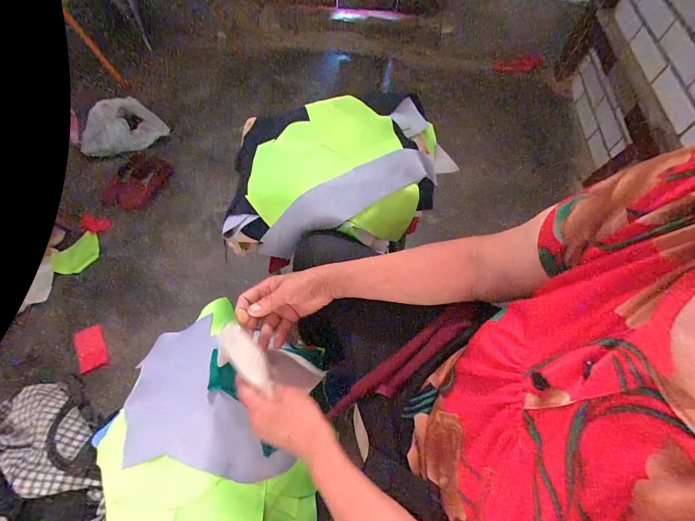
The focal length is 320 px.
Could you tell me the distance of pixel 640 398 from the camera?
0.165 meters

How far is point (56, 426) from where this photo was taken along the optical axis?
692 mm

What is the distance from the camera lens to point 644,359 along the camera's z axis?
16.9cm

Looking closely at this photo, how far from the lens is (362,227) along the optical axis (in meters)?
0.525

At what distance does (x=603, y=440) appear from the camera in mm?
176

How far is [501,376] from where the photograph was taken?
10.46 inches

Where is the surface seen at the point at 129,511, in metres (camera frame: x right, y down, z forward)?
(-0.300, 0.347, 0.436)

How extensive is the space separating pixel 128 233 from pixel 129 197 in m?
0.125

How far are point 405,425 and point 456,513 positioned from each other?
0.107m

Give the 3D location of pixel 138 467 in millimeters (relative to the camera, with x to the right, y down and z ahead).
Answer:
(-301, 298, 455)

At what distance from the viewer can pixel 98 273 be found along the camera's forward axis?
39.52 inches

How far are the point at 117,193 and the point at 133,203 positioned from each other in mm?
61

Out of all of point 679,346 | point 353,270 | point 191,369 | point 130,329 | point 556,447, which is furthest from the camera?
point 130,329

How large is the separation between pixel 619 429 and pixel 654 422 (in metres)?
0.018

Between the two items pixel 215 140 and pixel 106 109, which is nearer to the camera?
pixel 215 140

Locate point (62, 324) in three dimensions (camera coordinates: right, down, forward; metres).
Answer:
(-0.818, 0.184, 0.907)

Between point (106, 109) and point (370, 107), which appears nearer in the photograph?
point (370, 107)

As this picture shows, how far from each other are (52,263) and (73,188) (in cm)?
25.6

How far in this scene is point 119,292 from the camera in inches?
38.42

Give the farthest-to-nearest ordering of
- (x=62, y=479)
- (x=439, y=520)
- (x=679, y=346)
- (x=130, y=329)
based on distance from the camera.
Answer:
1. (x=130, y=329)
2. (x=62, y=479)
3. (x=439, y=520)
4. (x=679, y=346)

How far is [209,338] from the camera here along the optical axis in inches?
21.24

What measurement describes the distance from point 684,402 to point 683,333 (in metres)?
0.036

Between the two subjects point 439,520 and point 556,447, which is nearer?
point 556,447
